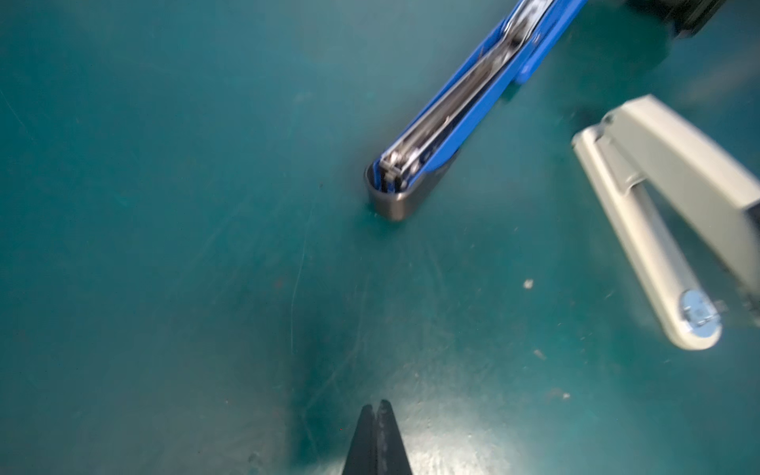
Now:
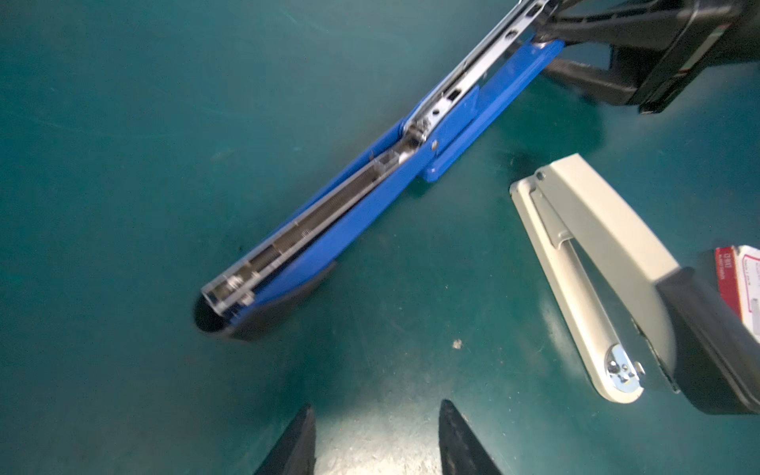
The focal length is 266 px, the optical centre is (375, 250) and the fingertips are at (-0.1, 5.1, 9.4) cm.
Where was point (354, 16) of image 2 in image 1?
out of view
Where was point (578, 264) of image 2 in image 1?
[648, 209]
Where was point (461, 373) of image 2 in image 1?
[533, 312]
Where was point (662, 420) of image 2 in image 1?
[737, 367]
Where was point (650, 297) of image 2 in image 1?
[738, 224]
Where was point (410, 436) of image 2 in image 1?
[487, 367]
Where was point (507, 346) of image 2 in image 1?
[577, 289]
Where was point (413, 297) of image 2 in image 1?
[484, 235]
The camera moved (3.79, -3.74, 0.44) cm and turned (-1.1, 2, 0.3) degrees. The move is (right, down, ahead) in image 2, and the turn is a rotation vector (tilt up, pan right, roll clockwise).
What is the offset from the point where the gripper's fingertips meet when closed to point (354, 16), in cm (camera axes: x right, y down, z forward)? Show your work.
Same point in image 1: out of view, so can't triangulate
Depth by eye: about 18.8 cm
Right of the camera: about -1.5 cm
Down from the camera: about -15.5 cm
Offset = (right, down, depth) - fingertips = (-1.5, -15.5, 18.8) - (-0.1, 5.1, 9.4) = (-1.4, -20.6, 9.4) cm
Would closing now pinch that exact spot? no
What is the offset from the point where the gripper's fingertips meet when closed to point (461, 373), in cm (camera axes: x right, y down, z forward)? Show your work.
Same point in image 1: (533, 312)
Lens distortion: small
Without the rotation = (533, 312) rotated by (1.1, -2, -0.3) degrees = (520, 305)
Shift in y = 305 - 373 = -68 px
Pixels from centre = 305 - 250 = 55 px
Depth = (focal length * move down - pixels from centre * move ahead) / shift = (266 * (-3.74) - 55 * 0.44) / (-68) = (-994.84 - 24.2) / (-68) = -1019.04 / (-68) = 15.0 cm
Right of the camera: about 4.8 cm
Down from the camera: about 6.4 cm
Offset = (right, down, depth) - fingertips = (4.8, 6.4, 15.0) - (-0.1, 5.1, 9.4) = (4.9, 1.3, 5.6) cm
Would closing now pinch that exact spot? no
